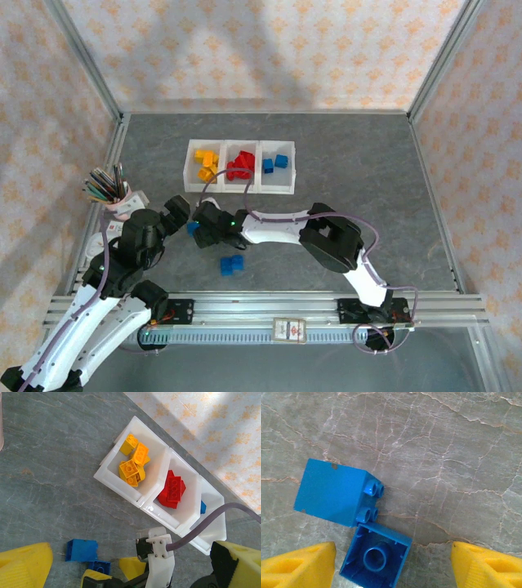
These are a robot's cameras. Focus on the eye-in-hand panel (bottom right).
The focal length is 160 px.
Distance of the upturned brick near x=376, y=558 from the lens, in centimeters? 10.2 centimeters
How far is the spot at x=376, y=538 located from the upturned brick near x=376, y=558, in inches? 0.5 inches
